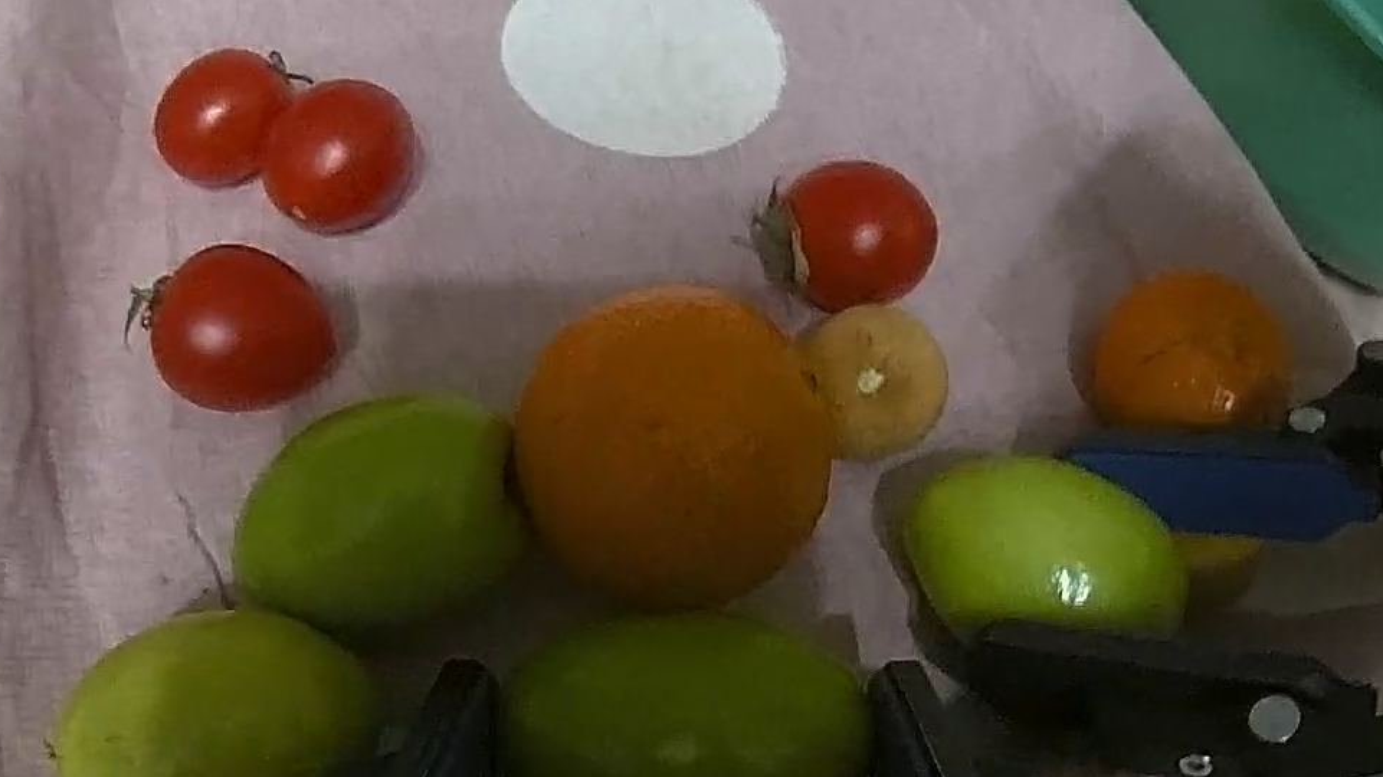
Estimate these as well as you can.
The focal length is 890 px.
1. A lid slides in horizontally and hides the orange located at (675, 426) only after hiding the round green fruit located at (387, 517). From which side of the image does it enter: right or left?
left
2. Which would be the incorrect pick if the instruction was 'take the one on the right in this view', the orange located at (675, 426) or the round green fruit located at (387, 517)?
the round green fruit
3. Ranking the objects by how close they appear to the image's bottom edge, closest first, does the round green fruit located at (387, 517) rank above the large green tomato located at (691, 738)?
no
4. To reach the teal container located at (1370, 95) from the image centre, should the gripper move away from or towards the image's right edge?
towards
